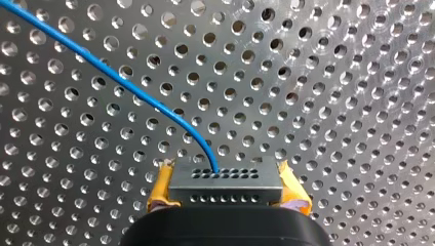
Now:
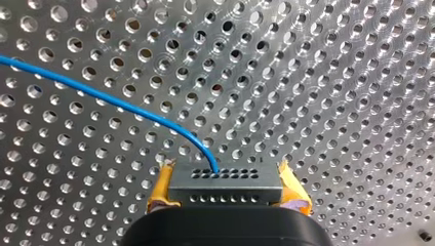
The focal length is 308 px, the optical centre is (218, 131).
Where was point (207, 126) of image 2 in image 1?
[358, 108]
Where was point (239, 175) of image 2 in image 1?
on the gripper
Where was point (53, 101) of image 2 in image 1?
[209, 88]
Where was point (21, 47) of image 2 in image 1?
[186, 32]
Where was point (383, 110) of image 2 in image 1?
out of view
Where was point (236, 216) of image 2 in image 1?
on the gripper
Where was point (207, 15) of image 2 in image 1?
out of view
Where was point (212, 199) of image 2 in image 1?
moved
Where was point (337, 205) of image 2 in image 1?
out of view
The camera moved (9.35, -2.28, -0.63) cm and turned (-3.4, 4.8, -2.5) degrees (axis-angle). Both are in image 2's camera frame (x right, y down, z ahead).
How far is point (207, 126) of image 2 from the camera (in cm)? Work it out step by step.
Same point in image 1: (358, 108)
Lens distortion: small
With the camera's turn undone = (358, 108) rotated by (3.4, -4.8, 2.5) degrees = (330, 96)
Parallax in x = 330 - 207 = 123 px
Pixels from centre = 330 - 218 = 112 px
Depth = (focal length · move right - pixels from centre · move ahead) / parallax = (308 · 9.35 - 112 · (-0.63)) / 123 = (2879.8 - (-70.56)) / 123 = 2950.36 / 123 = 24.0 cm
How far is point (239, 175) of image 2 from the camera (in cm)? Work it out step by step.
Same point in image 1: it moves with the camera, so can't triangulate
Estimated depth ≈ 11.7 cm
